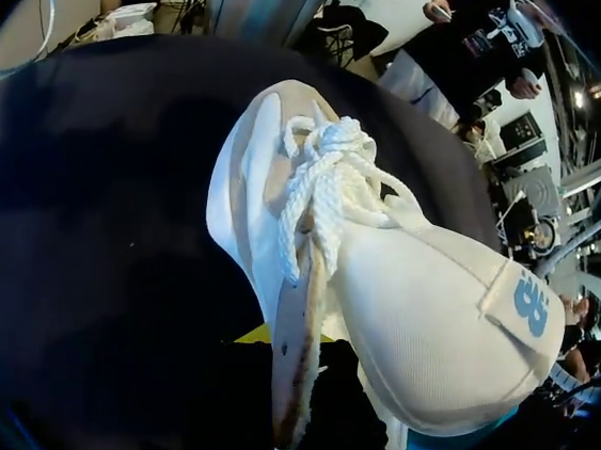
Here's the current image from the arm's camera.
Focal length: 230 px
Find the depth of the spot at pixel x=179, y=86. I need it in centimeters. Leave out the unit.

21.2

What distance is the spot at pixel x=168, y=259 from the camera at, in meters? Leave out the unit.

0.162

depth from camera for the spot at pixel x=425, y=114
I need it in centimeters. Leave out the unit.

48.0

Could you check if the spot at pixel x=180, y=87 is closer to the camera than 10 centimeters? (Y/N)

N

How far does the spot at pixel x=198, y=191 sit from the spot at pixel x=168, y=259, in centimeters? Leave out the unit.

6.8

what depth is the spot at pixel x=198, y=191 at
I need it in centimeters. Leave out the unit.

19.0

